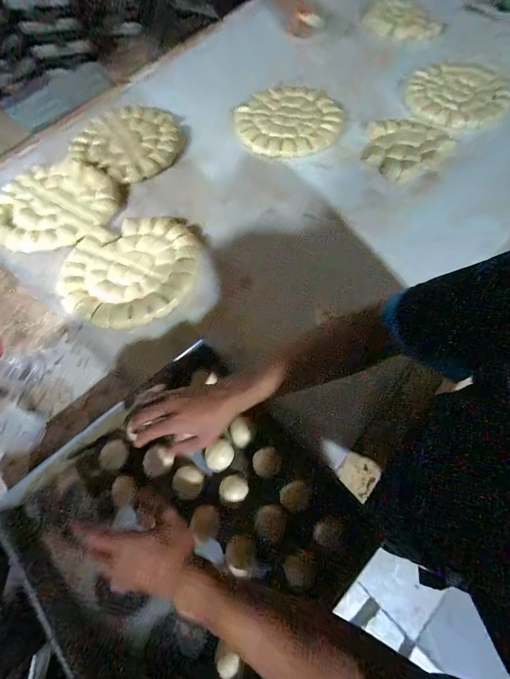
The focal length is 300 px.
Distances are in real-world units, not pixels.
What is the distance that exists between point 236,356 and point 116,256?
36.0 centimetres

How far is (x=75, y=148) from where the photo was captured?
798 millimetres

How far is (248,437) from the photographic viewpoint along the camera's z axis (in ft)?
1.63

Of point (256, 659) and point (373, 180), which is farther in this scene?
point (373, 180)

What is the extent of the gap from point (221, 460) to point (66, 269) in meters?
0.53

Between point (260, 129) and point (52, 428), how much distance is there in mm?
866

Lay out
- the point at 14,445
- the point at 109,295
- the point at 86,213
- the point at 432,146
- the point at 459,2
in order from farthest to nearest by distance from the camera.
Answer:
the point at 459,2 > the point at 432,146 > the point at 86,213 > the point at 109,295 > the point at 14,445

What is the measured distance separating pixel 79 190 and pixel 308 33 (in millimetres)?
1017

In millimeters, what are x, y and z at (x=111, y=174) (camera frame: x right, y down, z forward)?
(-363, -419, 766)

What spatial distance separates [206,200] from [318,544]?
815 mm

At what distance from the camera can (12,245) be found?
0.70 metres

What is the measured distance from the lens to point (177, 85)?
1445 millimetres

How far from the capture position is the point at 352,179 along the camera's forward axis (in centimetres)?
81.1

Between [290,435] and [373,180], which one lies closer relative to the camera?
[290,435]

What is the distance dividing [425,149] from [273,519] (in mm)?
936

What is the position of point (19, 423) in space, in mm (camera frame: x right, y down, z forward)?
(-407, 144, 521)

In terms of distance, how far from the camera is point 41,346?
2.005ft

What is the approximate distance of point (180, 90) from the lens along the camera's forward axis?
1495 millimetres

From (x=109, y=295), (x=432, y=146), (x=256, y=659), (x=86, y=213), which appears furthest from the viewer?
(x=432, y=146)

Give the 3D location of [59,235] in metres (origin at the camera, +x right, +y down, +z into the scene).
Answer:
(-0.451, -0.239, 0.697)

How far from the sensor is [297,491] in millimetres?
496

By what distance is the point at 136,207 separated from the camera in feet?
2.44

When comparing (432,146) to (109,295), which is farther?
(432,146)
